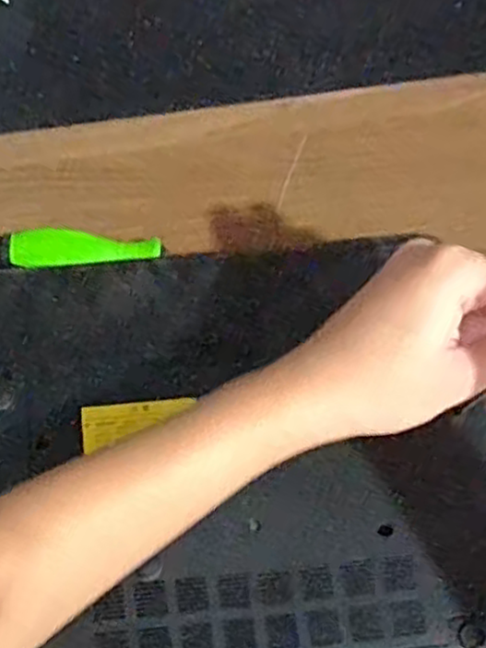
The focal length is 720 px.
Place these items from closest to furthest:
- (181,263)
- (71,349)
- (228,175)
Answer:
(71,349) → (181,263) → (228,175)

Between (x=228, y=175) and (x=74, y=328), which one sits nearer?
(x=74, y=328)

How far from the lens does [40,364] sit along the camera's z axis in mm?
375

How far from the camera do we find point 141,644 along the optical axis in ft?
1.027

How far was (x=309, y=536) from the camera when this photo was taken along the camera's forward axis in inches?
13.49

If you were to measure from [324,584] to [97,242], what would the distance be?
232 millimetres

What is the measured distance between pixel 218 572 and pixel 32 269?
0.199 m

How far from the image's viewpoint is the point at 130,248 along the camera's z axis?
0.431 metres

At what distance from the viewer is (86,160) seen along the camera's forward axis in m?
0.487

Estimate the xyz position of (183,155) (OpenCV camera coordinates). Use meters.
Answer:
(-0.040, -0.104, 0.497)

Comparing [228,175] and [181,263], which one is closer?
[181,263]

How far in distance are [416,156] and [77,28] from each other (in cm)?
26.5

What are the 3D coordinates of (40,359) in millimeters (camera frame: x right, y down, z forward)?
(-108, 20, 376)

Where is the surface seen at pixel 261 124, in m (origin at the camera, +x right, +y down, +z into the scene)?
(0.010, -0.127, 0.521)

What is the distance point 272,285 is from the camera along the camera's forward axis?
0.426 meters

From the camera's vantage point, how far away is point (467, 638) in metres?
0.325

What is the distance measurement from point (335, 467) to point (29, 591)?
0.166m

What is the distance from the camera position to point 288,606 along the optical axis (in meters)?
0.327

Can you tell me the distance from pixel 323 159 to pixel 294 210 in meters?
0.046

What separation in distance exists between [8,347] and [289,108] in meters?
0.266

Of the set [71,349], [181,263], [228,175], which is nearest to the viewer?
[71,349]

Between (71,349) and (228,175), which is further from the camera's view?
(228,175)

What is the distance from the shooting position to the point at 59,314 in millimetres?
393
